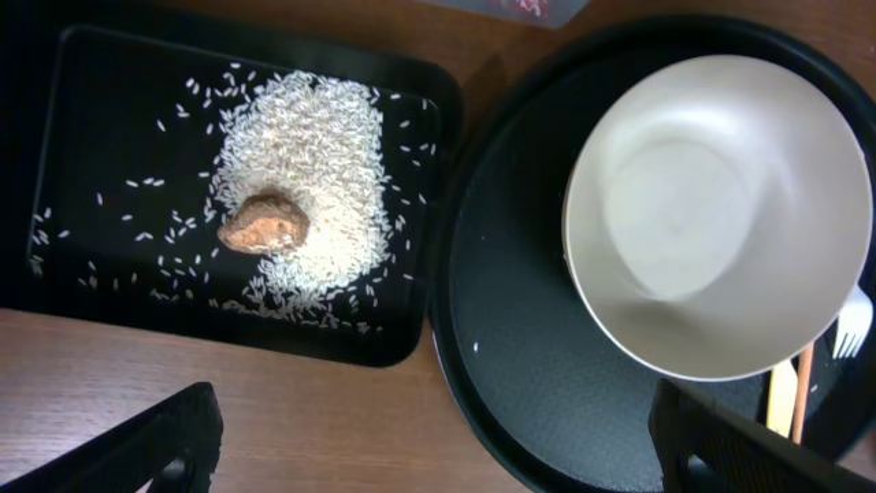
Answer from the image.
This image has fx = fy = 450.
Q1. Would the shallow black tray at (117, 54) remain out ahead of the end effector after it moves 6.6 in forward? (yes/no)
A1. yes

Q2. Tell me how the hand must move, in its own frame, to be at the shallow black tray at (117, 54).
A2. left 0.210 m, then up 0.060 m, then forward 0.240 m

